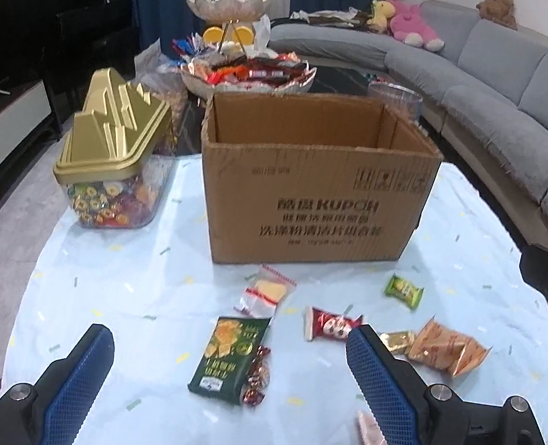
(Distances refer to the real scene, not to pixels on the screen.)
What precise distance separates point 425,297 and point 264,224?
210mm

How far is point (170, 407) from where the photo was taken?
22.7 centimetres

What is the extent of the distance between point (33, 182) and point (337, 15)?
231.7 centimetres

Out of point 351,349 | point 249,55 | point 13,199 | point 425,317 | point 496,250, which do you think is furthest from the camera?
point 13,199

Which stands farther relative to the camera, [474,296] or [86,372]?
[474,296]

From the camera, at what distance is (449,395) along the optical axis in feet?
0.224

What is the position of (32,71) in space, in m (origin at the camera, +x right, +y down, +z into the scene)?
(-1.284, -0.881, 1.204)

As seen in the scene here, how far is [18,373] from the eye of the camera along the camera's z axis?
0.215 m

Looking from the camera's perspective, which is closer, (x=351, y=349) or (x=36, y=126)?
(x=351, y=349)

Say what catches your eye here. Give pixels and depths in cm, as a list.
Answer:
- cardboard box (315, 195): 29.2 cm
- green packet (231, 354): 25.4 cm

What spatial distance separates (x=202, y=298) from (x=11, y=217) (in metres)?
1.202

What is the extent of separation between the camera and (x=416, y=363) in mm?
274

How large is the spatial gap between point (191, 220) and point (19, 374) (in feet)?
0.947

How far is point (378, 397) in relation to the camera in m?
0.082

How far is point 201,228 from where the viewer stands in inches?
15.49

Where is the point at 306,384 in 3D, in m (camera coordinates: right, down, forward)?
(0.033, 0.145, 0.256)

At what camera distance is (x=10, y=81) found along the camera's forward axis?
3.857 ft

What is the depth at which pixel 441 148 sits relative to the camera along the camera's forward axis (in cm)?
145.0
